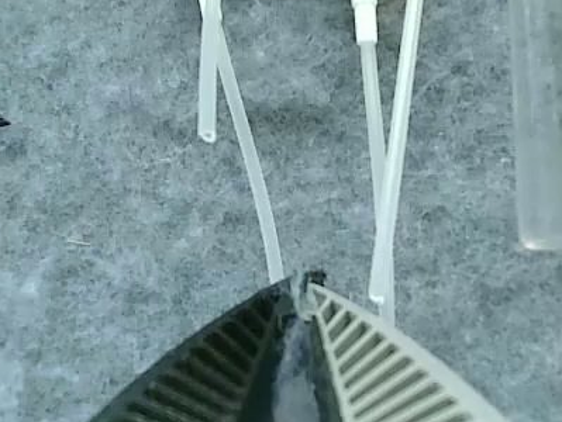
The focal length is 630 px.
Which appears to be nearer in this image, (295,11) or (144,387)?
(144,387)

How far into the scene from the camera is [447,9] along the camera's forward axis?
130mm

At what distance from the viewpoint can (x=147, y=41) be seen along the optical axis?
0.151 m

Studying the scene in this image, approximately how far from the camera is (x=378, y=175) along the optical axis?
0.437ft

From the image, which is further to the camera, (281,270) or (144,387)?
(281,270)

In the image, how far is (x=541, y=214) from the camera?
0.124 m

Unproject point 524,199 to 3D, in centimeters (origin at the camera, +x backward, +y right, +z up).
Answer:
(-12.5, 4.9, 0.2)

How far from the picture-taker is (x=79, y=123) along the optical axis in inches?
6.14

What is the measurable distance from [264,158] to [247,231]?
1.7cm

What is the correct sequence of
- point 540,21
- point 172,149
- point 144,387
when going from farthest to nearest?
point 172,149, point 540,21, point 144,387

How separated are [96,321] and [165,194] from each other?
0.034 meters

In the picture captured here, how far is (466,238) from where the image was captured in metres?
0.128

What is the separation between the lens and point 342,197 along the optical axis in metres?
0.135

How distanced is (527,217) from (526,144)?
0.58 inches

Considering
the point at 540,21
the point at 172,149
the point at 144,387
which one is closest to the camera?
the point at 144,387

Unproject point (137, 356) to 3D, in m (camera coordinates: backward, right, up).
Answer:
(-0.149, -0.033, -0.034)

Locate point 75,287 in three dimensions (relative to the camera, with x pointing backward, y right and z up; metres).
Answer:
(-0.155, -0.049, -0.018)

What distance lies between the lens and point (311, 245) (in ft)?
0.450

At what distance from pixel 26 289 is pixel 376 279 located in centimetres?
8.6

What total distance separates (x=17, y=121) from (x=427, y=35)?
10.2 centimetres

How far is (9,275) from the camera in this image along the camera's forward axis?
0.527 feet

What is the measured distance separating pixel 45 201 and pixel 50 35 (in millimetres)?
41
